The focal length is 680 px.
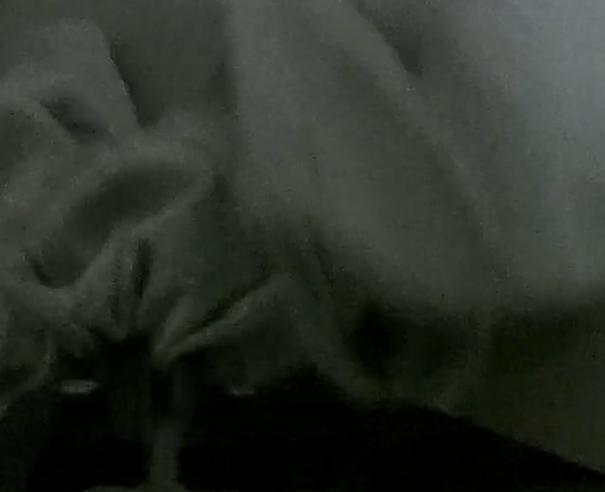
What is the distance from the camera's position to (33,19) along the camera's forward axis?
350 millimetres

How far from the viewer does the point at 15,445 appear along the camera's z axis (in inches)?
2.96

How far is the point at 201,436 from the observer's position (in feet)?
0.299

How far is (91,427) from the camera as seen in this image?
0.090 metres
